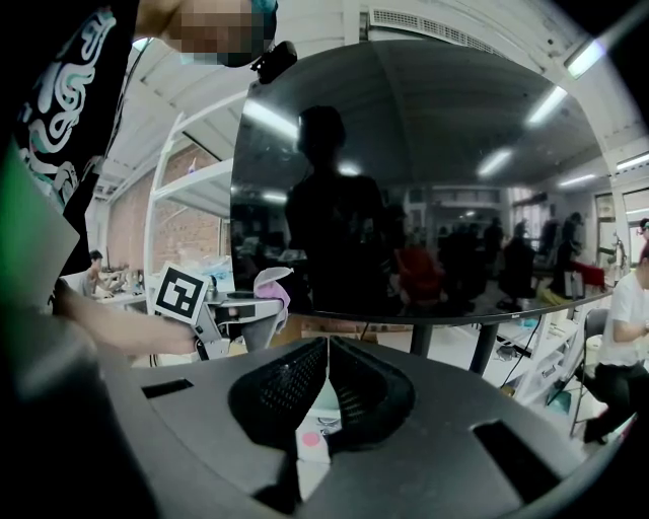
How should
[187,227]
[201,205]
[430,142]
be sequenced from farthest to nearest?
1. [187,227]
2. [201,205]
3. [430,142]

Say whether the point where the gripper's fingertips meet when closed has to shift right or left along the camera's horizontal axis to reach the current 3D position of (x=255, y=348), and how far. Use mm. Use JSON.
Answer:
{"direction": "left", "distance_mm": 116}

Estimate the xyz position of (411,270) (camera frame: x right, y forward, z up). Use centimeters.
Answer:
(15.0, 25.7, -1.4)

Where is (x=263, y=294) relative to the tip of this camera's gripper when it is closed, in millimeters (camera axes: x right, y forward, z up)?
(-104, 139, -1)

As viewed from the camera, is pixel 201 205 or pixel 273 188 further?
pixel 201 205

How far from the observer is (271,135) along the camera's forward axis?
292mm

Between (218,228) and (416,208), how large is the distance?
4.367 ft

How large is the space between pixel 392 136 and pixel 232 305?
0.40m

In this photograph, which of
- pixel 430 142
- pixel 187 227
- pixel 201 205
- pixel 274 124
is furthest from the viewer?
pixel 187 227

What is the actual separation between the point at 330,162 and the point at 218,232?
118.8 centimetres

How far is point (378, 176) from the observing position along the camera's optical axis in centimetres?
25.0

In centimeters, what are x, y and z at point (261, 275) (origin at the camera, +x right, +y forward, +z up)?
(-11.5, 24.8, -2.2)

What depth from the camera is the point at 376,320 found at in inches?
11.22

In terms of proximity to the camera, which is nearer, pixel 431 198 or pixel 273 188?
pixel 431 198

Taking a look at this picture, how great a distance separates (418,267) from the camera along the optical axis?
253 millimetres

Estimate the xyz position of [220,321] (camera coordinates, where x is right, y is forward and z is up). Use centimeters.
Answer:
(-15.8, 18.9, -8.7)

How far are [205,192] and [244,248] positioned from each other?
1.733ft

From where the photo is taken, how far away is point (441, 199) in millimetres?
224

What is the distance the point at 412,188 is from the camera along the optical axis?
0.24m

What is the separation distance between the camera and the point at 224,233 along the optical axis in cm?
109.5

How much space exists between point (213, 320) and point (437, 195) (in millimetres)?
406

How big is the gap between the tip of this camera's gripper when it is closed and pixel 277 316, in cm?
16.4

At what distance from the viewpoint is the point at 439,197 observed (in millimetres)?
225

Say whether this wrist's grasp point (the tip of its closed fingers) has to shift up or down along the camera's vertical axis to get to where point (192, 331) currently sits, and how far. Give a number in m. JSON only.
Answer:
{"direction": "down", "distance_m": 0.045}

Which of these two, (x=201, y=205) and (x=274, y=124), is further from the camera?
(x=201, y=205)

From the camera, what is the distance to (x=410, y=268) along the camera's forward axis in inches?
10.13

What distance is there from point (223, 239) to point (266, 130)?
106.5cm
